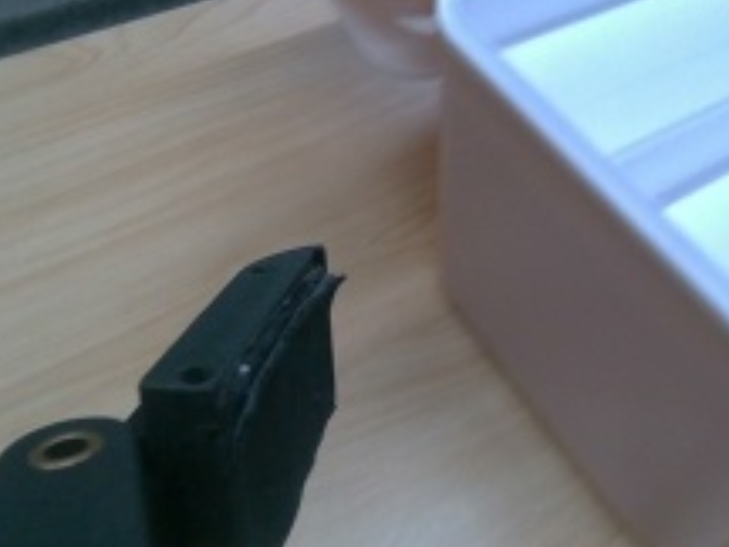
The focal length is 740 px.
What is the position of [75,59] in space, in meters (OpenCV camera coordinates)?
(-0.140, -0.106, 0.383)

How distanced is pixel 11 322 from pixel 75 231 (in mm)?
45

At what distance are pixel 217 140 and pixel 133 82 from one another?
2.30 inches

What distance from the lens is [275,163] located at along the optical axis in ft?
1.117

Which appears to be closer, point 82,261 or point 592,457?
point 592,457

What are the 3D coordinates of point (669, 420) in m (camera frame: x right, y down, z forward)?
(0.084, 0.040, 0.191)

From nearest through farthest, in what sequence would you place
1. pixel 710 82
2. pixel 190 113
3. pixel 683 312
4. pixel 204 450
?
1. pixel 204 450
2. pixel 683 312
3. pixel 710 82
4. pixel 190 113

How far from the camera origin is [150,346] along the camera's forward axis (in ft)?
0.946

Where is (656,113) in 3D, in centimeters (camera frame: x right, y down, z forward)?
(8.9, -4.9, 21.3)

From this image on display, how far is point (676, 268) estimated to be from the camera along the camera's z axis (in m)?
0.159

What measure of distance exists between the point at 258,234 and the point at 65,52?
0.510 feet

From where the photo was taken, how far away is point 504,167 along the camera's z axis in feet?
0.683

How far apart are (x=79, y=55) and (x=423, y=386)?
247 mm

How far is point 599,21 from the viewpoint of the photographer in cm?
23.3

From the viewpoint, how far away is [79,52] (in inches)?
15.22

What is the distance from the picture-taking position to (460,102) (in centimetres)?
21.3

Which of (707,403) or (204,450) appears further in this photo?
(707,403)

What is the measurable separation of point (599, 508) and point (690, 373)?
0.295ft

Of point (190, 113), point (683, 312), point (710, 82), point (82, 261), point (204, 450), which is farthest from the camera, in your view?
point (190, 113)

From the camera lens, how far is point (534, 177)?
19.6 cm

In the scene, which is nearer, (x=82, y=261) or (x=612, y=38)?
(x=612, y=38)

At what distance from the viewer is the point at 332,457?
26.0 centimetres

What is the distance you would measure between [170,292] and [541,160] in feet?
0.558
